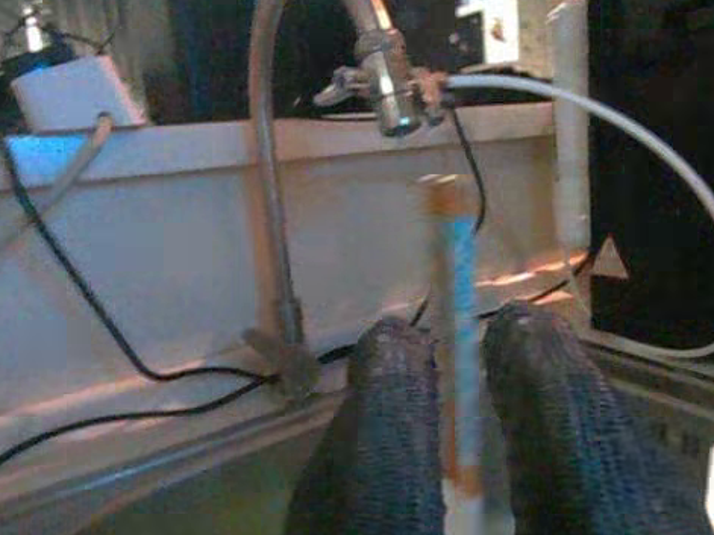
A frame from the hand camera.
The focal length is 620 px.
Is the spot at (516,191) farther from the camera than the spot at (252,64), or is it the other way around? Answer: spot at (516,191)
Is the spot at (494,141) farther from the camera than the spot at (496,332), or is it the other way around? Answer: spot at (494,141)
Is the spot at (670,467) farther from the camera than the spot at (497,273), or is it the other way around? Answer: spot at (497,273)
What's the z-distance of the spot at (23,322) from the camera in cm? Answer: 44.8
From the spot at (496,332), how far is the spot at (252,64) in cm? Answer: 39.7
